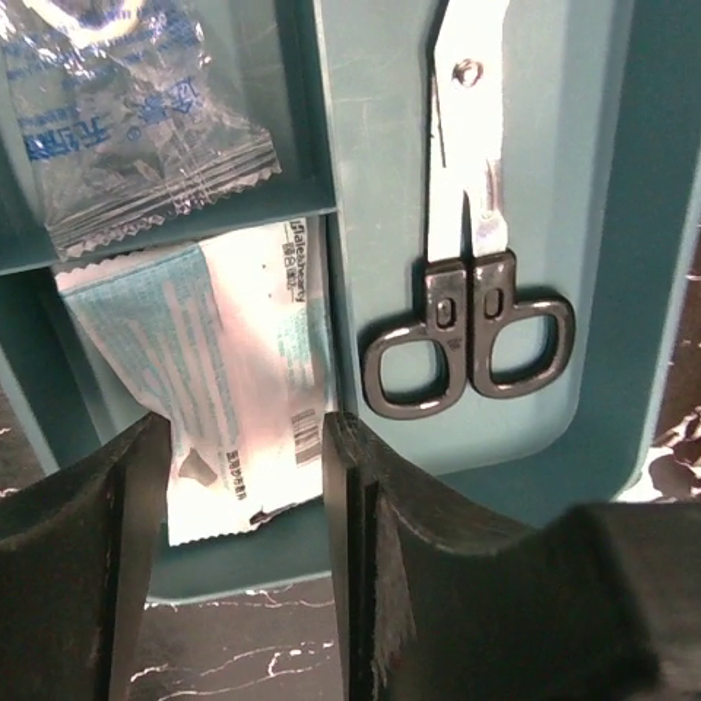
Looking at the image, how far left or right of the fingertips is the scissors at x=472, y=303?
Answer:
6.1 centimetres to the right.
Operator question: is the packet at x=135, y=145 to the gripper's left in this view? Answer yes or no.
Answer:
Yes.
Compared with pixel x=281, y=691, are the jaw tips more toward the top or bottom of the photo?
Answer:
Top.
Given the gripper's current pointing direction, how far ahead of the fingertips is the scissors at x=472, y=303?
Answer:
Roughly 2.5 centimetres.
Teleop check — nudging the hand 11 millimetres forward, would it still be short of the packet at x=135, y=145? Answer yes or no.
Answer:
Yes.
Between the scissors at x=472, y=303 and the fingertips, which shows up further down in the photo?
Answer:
The fingertips.
